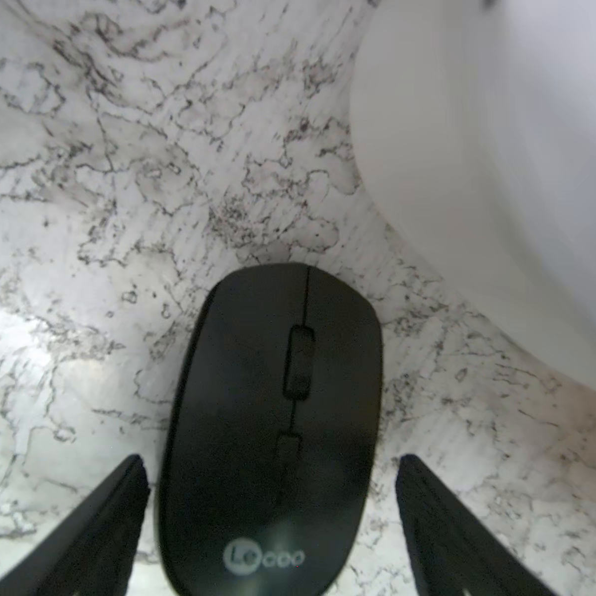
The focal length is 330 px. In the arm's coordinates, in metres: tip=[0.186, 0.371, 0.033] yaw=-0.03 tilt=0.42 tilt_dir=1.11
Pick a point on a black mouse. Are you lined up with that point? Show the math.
Black mouse: at (275, 412)
Where the gripper would land: (278, 481)
Offset right in the image ≈ -0.002 m
Offset up in the image ≈ 0.021 m
Image right, in the arm's axes = (cos(yaw), sin(yaw)) = (cos(-0.03), sin(-0.03)) = (1.000, -0.030)
Image up, in the arm's axes = (-sin(yaw), cos(yaw)) = (0.030, 1.000)
Move = offset right · image right + offset up · image up = -0.002 · (1.000, -0.030) + 0.021 · (0.030, 1.000) = (-0.001, 0.021) m
Goal = tip + move = (0.186, 0.371) + (-0.001, 0.021) = (0.185, 0.392) m
Length of the move = √((-0.001)² + 0.021²) = 0.021 m
Lined up (within 0.02 m)? 0.021 ≥ 0.02, so no
